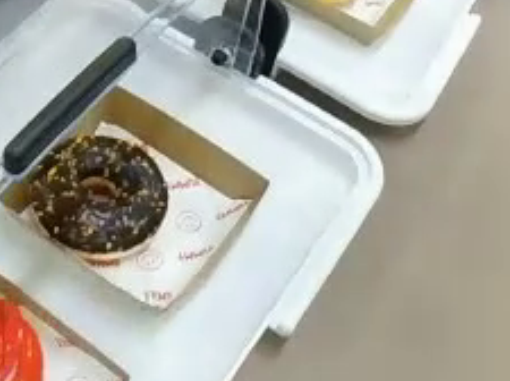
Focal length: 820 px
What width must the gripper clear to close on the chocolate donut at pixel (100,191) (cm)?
Around 8.9 cm
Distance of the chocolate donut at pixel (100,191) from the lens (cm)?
Around 55.3 cm
